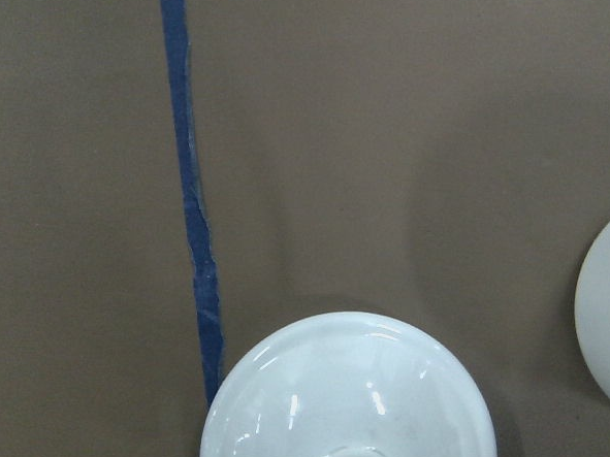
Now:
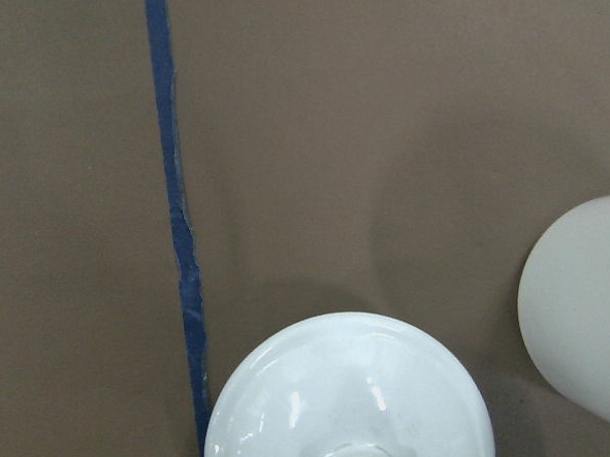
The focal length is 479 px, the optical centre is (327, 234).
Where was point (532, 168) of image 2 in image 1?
[591, 154]
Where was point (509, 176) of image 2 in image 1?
[565, 163]
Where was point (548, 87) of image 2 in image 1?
out of view
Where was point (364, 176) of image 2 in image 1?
[401, 163]
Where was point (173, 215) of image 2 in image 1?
[187, 204]
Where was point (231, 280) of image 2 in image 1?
[251, 277]
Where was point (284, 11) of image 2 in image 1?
out of view
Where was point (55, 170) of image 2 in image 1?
[57, 154]
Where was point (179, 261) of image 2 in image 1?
[193, 256]
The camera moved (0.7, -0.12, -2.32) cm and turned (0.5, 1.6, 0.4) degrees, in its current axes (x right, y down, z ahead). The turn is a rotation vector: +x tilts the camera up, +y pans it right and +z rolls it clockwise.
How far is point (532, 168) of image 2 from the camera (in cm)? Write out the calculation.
In image 1: (591, 154)
Lens distortion: small
With the camera's turn undone = (591, 154) rotated by (-0.5, -1.6, -0.4) degrees = (573, 158)
Shift in x = 573 - 532 = 41 px
Pixels from centre = 573 - 327 = 246 px
Depth = (focal length × move right - pixels from centre × move ahead) / shift = (479 × 0.7 - 246 × (-2.32)) / 41 = (335.3 - (-570.72)) / 41 = 906.02 / 41 = 22.1 cm
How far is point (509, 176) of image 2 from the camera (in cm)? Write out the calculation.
In image 1: (565, 163)
Lens distortion: small
With the camera's turn undone = (565, 163) rotated by (-0.5, -1.6, -0.4) degrees = (548, 167)
Shift in x = 548 - 509 = 39 px
Pixels from centre = 548 - 327 = 221 px
Depth = (focal length × move right - pixels from centre × move ahead) / shift = (479 × 0.7 - 221 × (-2.32)) / 39 = (335.3 - (-512.72)) / 39 = 848.02 / 39 = 21.7 cm
